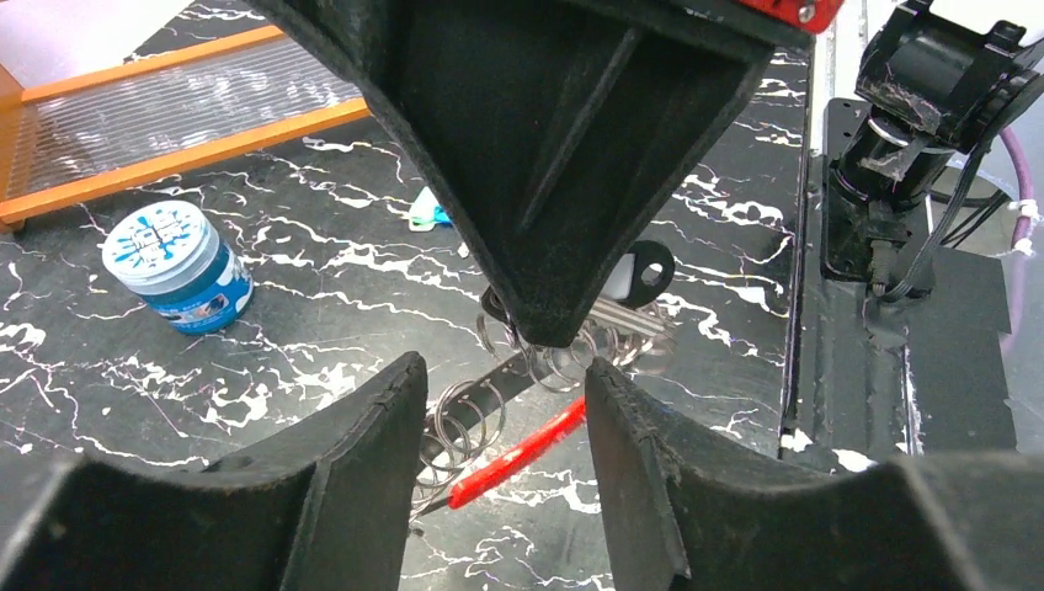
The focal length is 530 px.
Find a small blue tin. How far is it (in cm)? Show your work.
Pixel: (168, 257)
Opposite edges: (146, 302), (216, 231)
Size in the image = sqrt((216 - 146)^2 + (302 - 231)^2) = 100 px
Actual size: about 6.1 cm
Distance from the camera = focal length * actual size / size in the image = 530 * 6.1 / 100 = 32.3 cm
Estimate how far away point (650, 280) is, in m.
0.139
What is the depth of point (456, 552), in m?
0.288
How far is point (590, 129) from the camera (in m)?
0.097
